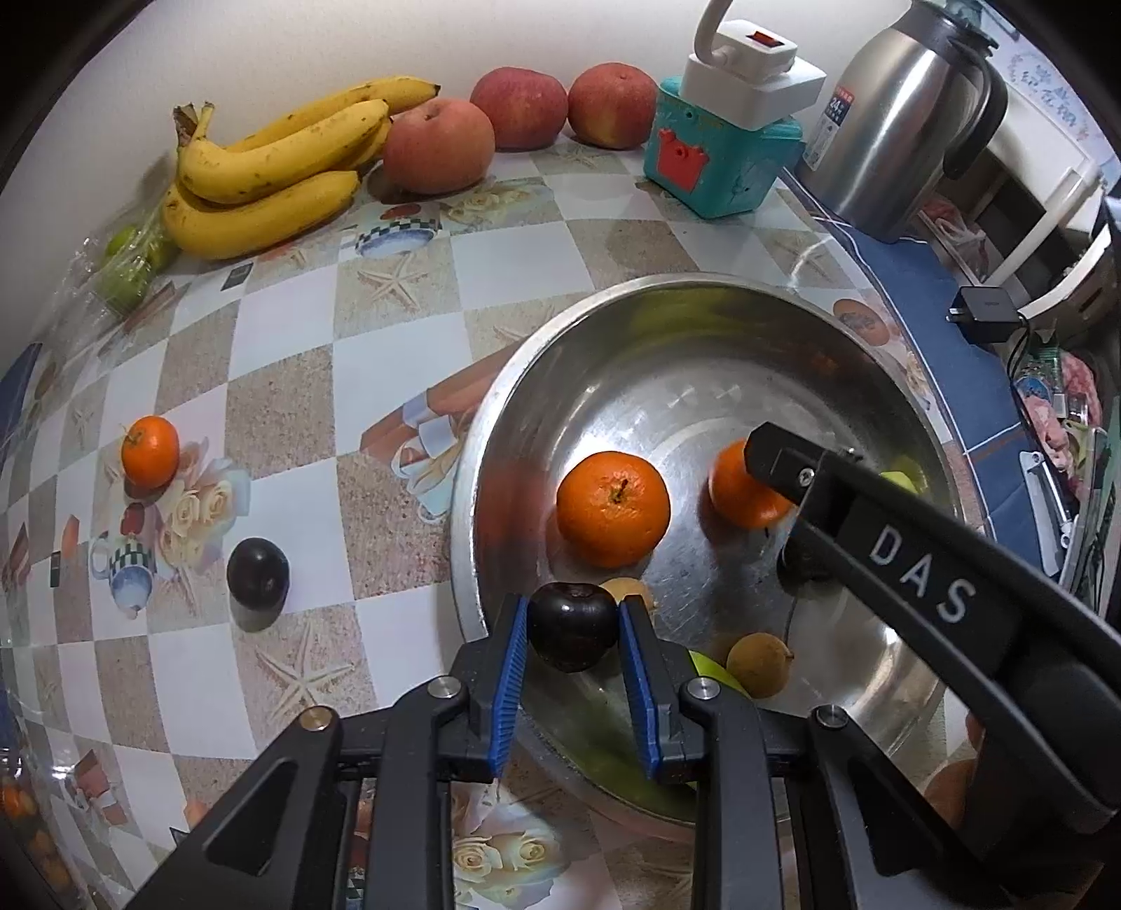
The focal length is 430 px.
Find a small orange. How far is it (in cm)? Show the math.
Position in the image: (613, 500)
Opposite edges: (577, 464), (650, 551)
Span in the image = √((650 - 577)² + (551 - 464)²) = 114 px
Real span ≈ 3.8 cm
Depth = focal length · real span / span in the image = 430 · 3.8 / 114 = 14.3 cm
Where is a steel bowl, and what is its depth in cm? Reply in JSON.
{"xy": [667, 367], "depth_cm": 18.7}
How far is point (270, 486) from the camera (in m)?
0.16
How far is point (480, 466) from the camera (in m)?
0.14
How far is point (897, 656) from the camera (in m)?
0.15
